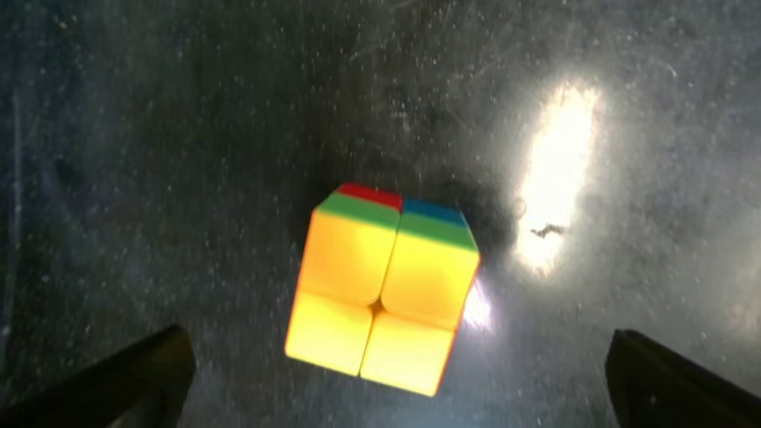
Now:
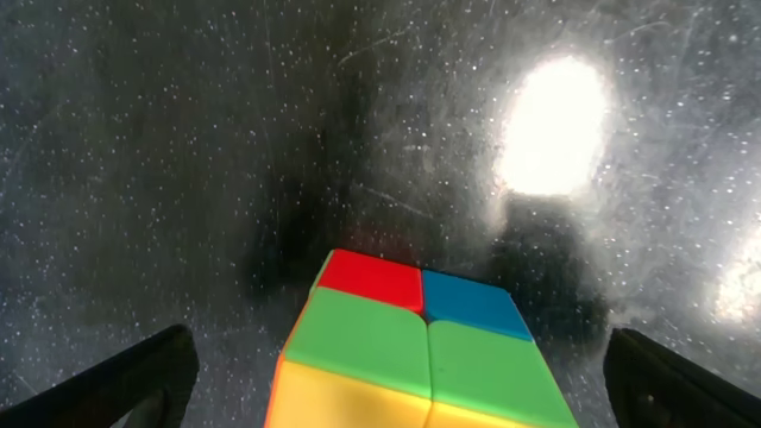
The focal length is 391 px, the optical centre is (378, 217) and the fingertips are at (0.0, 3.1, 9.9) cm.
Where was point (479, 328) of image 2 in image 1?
[434, 219]
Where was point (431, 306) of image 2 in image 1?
[406, 209]
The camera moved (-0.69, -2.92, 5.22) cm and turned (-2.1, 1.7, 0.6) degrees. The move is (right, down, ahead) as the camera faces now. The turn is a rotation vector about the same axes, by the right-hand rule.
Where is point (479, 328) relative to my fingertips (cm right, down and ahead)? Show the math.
In image 1: (434, 219)
Lens distortion: small
With the camera's turn undone = (434, 219) rotated by (2.1, -1.7, -0.6) degrees = (422, 204)
Disparity in y = 204 − 328 = -124 px
Pixels from centre = 204 − 217 = -13 px
Depth = (focal length × move down − pixels from centre × move ahead) ÷ disparity = (391 × (-2.92) − (-13) × 5.22) ÷ (-124) = (-1141.72 − (-67.86)) ÷ (-124) = -1073.86 ÷ (-124) = 8.7 cm
Right of the camera = (x − centre x) × depth ÷ focal length = (479 − 378) × 8.7 ÷ 391 = 2.2 cm
Down from the camera = (y − centre y) × depth ÷ focal length = (328 − 217) × 8.7 ÷ 391 = 2.5 cm
Offset = (right, down, depth) − fingertips = (2.2, 2.5, 8.7) − (0.0, 3.1, 9.9) = (2.2, -0.6, -1.2) cm
If I closed now, would that point be between the fingertips? maybe
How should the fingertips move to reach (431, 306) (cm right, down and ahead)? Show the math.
In image 1: (406, 209)
Lens distortion: small
With the camera's turn undone = (406, 209) rotated by (2.1, -1.7, -0.6) degrees = (394, 194)
Disparity in y = 194 − 306 = -112 px
Pixels from centre = 194 − 217 = -23 px
Depth = (focal length × move down − pixels from centre × move ahead) ÷ disparity = (391 × (-2.92) − (-23) × 5.22) ÷ (-112) = (-1141.72 − (-120.06)) ÷ (-112) = -1021.66 ÷ (-112) = 9.1 cm
Right of the camera = (x − centre x) × depth ÷ focal length = (431 − 378) × 9.1 ÷ 391 = 1.2 cm
Down from the camera = (y − centre y) × depth ÷ focal length = (306 − 217) × 9.1 ÷ 391 = 2.1 cm
Offset = (right, down, depth) − fingertips = (1.2, 2.1, 9.1) − (0.0, 3.1, 9.9) = (1.2, -1.0, -0.8) cm
If I closed now, would that point be between the fingertips? maybe
